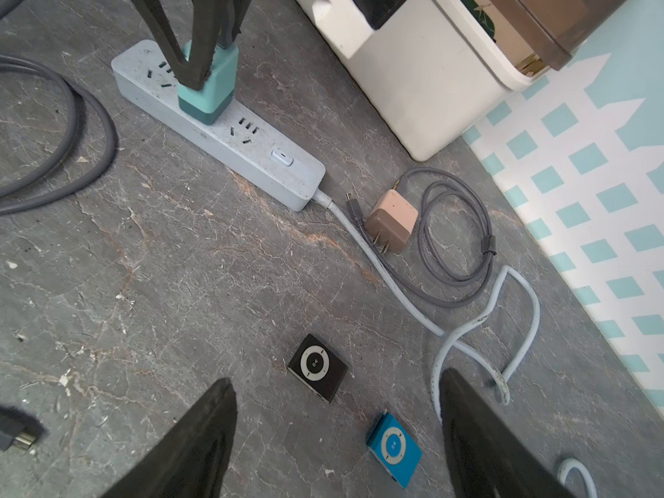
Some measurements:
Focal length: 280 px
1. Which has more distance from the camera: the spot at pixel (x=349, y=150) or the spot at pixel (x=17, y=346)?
Between the spot at pixel (x=17, y=346) and the spot at pixel (x=349, y=150), the greater distance from the camera belongs to the spot at pixel (x=349, y=150).
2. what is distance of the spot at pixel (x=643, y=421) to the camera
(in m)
From the lens, the spot at pixel (x=643, y=421) is about 0.384 m away.
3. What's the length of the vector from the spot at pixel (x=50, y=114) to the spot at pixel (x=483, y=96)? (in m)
Going straight from the spot at pixel (x=50, y=114) to the spot at pixel (x=483, y=96) covers 0.349 m.
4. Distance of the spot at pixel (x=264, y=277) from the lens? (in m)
The spot at pixel (x=264, y=277) appears at a camera distance of 0.228 m.
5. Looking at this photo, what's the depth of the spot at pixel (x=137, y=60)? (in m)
In camera coordinates, the spot at pixel (x=137, y=60) has a depth of 0.210 m.
